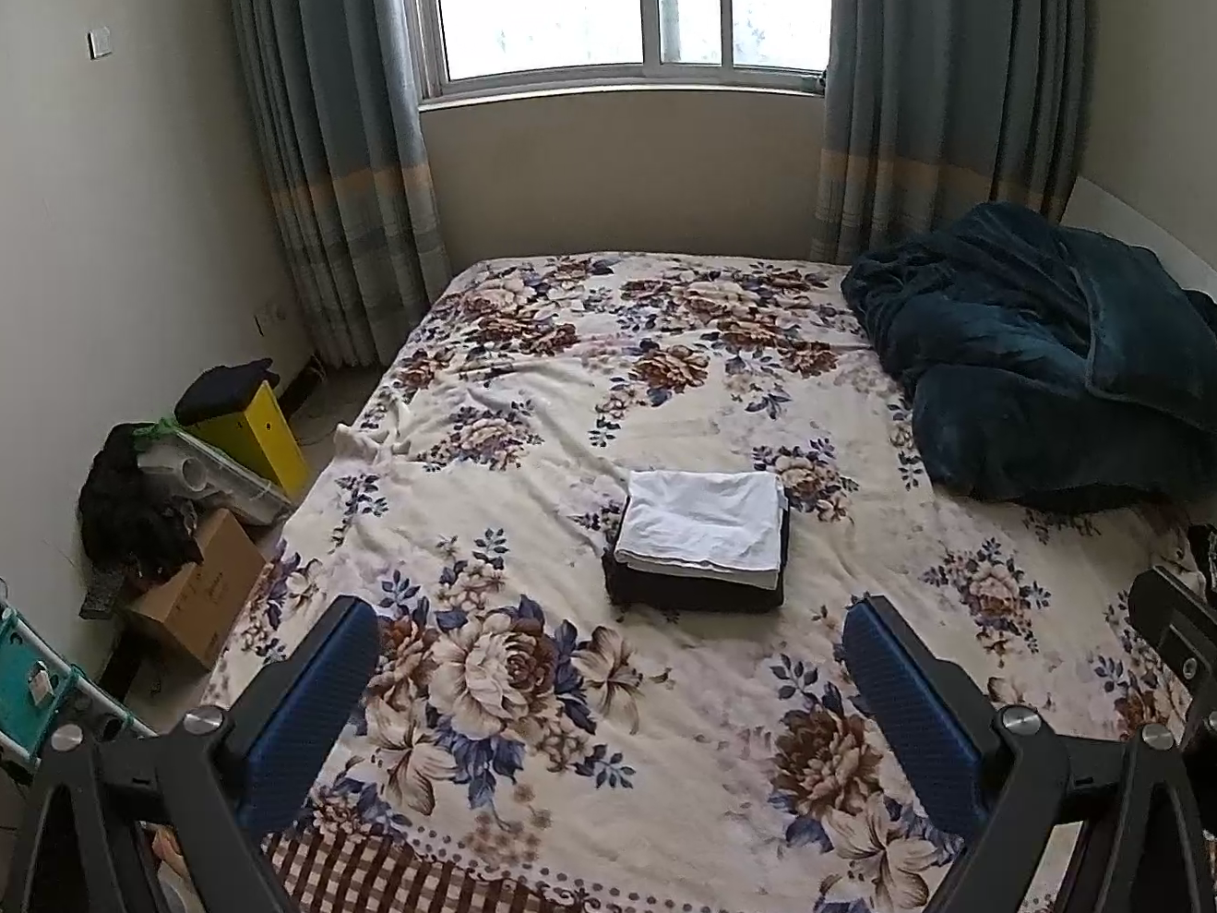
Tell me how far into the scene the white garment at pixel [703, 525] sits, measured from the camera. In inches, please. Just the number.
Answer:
29.6
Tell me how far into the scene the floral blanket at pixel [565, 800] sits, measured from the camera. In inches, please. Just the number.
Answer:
21.5
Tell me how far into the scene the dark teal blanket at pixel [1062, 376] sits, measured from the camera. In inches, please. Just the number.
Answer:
29.2
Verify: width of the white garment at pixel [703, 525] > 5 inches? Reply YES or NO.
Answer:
YES
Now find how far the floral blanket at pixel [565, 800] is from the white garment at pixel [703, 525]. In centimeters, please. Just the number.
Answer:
41.2
